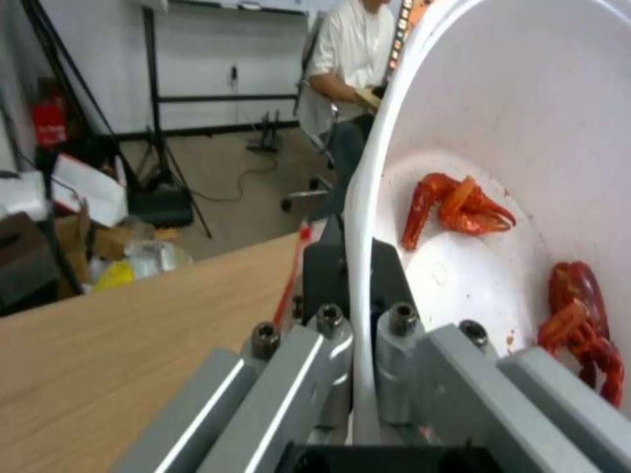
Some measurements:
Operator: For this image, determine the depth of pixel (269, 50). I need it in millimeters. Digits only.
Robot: 2797
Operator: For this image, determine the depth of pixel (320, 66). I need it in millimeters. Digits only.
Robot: 1734
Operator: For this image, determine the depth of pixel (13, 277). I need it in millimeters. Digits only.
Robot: 672
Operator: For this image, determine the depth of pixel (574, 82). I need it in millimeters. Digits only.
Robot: 187
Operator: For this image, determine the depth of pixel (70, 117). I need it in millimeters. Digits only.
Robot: 1992
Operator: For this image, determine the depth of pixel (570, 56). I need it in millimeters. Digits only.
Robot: 181
